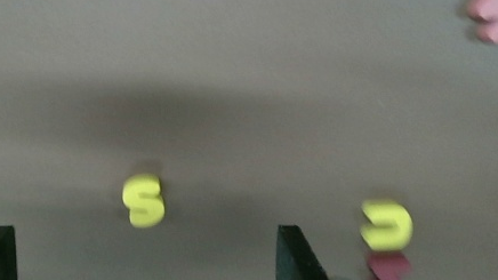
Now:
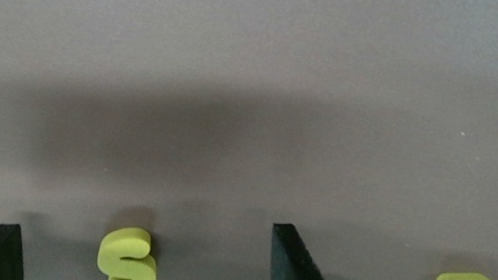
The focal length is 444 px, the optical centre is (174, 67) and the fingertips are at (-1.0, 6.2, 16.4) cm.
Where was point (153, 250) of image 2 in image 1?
[162, 189]
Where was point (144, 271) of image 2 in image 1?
[156, 205]
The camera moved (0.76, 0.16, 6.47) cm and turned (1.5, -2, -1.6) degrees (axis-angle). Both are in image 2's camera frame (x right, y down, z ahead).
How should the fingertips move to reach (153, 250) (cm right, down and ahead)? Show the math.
Same point in image 1: (162, 189)
Lens distortion: small
Without the rotation = (162, 189) rotated by (-1.5, 2, 1.6) degrees = (174, 201)
Parallax in y = 201 - 250 = -49 px
Pixels from centre = 201 - 67 = 134 px
Depth = (focal length × move down - pixels from centre × move ahead) / parallax = (444 × 0.16 - 134 × 6.47) / (-49) = (71.04 - 866.98) / (-49) = -795.94 / (-49) = 16.2 cm
Right of the camera = (x - centre x) × depth / focal length = (153 - 174) × 16.2 / 444 = -0.8 cm
Down from the camera = (y - centre y) × depth / focal length = (250 - 67) × 16.2 / 444 = 6.7 cm
From the fingertips = (right, down, depth) - fingertips = (-0.8, 6.7, 16.2) - (-1.0, 6.2, 16.4) = (0.2, 0.5, -0.2) cm
Is that point where the fingertips would close? yes
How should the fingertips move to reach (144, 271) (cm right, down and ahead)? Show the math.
Same point in image 1: (156, 205)
Lens distortion: small
Without the rotation = (156, 205) rotated by (-1.5, 2, 1.6) degrees = (167, 217)
Parallax in y = 217 - 271 = -54 px
Pixels from centre = 217 - 67 = 150 px
Depth = (focal length × move down - pixels from centre × move ahead) / parallax = (444 × 0.16 - 150 × 6.47) / (-54) = (71.04 - 970.5) / (-54) = -899.46 / (-54) = 16.7 cm
Right of the camera = (x - centre x) × depth / focal length = (144 - 174) × 16.7 / 444 = -1.1 cm
Down from the camera = (y - centre y) × depth / focal length = (271 - 67) × 16.7 / 444 = 7.7 cm
From the fingertips = (right, down, depth) - fingertips = (-1.1, 7.7, 16.7) - (-1.0, 6.2, 16.4) = (-0.1, 1.5, 0.3) cm
Is that point where the fingertips would close? maybe
